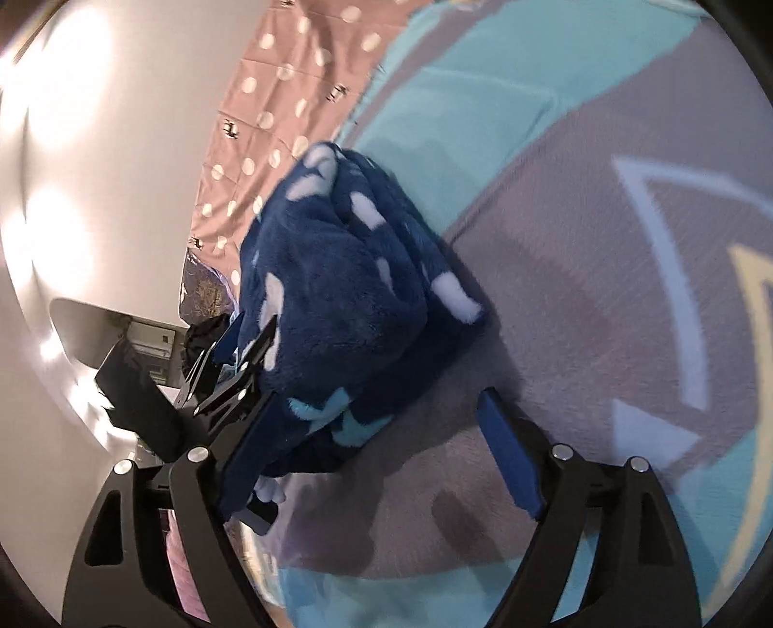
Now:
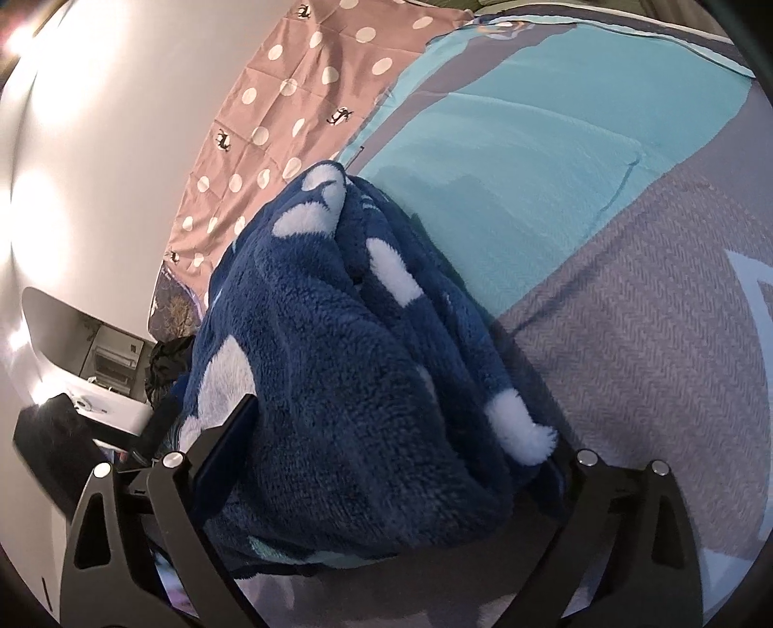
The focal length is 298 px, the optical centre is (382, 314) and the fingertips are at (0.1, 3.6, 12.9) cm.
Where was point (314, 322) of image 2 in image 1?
[317, 241]
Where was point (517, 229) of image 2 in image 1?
[456, 173]
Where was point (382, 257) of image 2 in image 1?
[359, 203]
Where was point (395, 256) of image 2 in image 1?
[369, 201]
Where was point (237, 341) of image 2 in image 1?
[273, 273]
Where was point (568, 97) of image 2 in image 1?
[509, 62]
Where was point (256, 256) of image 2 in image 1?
[279, 216]
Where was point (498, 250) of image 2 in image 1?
[444, 190]
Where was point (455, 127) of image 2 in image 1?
[425, 99]
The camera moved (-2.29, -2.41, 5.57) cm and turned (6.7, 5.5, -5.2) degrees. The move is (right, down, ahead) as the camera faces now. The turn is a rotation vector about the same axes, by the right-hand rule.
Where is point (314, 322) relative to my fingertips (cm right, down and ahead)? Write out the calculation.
Same point in image 1: (317, 241)
Lens distortion: too large to triangulate
Depth by eye ≈ 8.7 cm
Right of the camera = (x - centre x) · depth / focal length = (314 - 382) · 8.7 / 298 = -2.0 cm
Down from the camera = (y - centre y) · depth / focal length = (322 - 314) · 8.7 / 298 = 0.2 cm
From the fingertips = (right, down, depth) - fingertips = (-2.0, 0.2, 8.7) - (0.1, 3.6, 12.9) = (-2.1, -3.4, -4.2) cm
Would the fingertips close on that exact spot? no
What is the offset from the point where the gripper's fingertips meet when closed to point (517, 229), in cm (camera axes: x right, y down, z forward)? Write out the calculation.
Same point in image 1: (456, 173)
Lens distortion: significant, but it mostly cancels in the depth
Without the rotation = (456, 173) rotated by (-6.7, -5.5, 5.2) degrees = (434, 221)
Disparity in x = 434 - 517 = -83 px
Pixels from centre = 434 - 382 = 52 px
Depth = (focal length · move right - pixels from centre · move ahead) / disparity = (298 · (-2.29) - 52 · 5.57) / (-83) = (-682.42 - 289.64) / (-83) = -972.06 / (-83) = 11.7 cm
Right of the camera ≈ 5.9 cm
Down from the camera ≈ -3.7 cm
From the fingertips = (right, down, depth) - fingertips = (5.9, -3.7, 11.7) - (0.1, 3.6, 12.9) = (5.8, -7.3, -1.2) cm
Would the fingertips close on that exact spot? no
